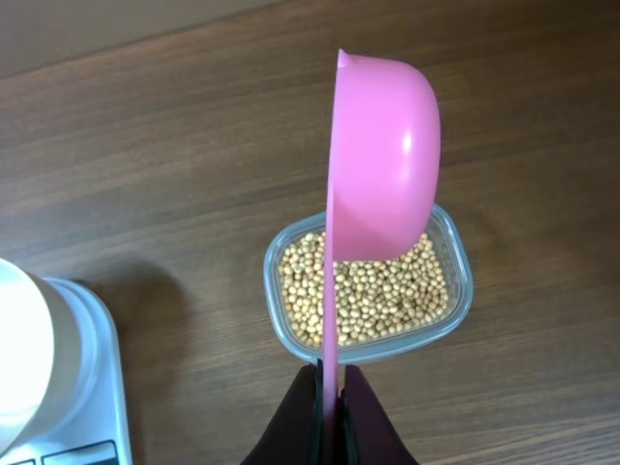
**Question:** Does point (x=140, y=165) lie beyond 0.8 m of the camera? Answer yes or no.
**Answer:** no

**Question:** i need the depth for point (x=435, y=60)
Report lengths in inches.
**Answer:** 17.7 in

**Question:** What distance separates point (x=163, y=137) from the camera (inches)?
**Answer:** 18.4 in

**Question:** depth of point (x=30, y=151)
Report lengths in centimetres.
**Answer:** 48.3 cm

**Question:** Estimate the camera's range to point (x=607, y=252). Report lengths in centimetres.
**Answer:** 37.8 cm

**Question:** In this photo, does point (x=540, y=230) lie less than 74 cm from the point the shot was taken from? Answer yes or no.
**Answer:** yes

